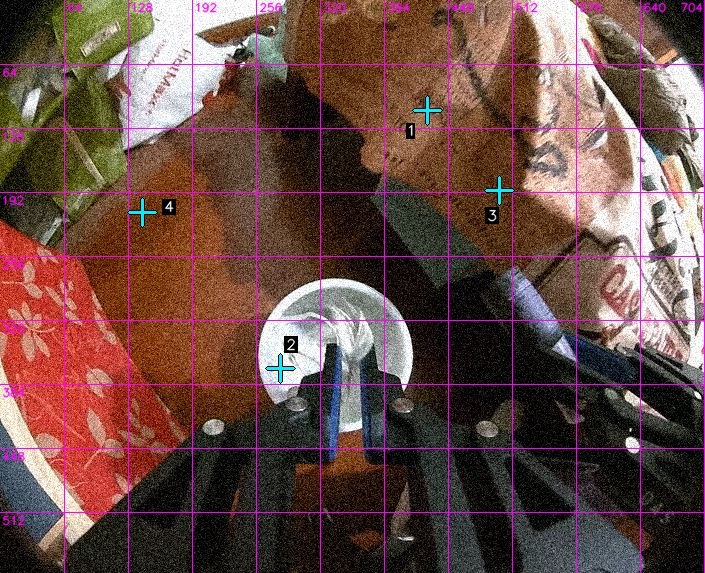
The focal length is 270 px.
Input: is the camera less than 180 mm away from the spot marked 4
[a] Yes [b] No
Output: [b] No
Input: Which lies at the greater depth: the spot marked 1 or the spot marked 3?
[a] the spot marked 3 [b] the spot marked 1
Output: [a] the spot marked 3
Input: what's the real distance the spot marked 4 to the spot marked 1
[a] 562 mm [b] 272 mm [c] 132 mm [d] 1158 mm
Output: [a] 562 mm
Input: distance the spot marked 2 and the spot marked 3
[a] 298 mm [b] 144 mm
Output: [a] 298 mm
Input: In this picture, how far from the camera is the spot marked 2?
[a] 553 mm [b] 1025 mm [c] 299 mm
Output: [c] 299 mm
